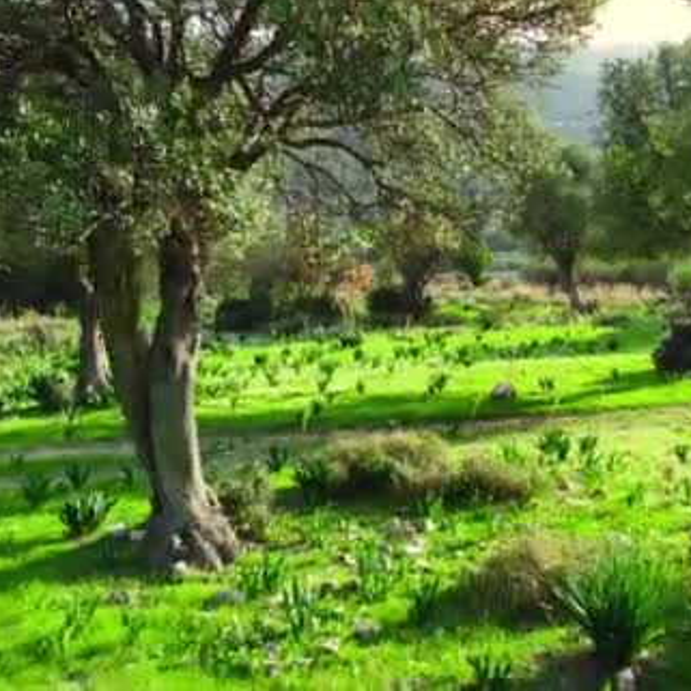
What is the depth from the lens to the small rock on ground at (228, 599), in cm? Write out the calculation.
Edges: (204, 605), (247, 597)
Physical size parallel to the image plane ≈ 40.9 cm
Size in the image = √((247 − 204)² + (605 − 597)²) = 44 px
Focal length ≈ 1130 px
Distance from the camera = focal length × physical size ÷ size in the image = 1130 × 40.9 ÷ 44 = 1050.4 cm
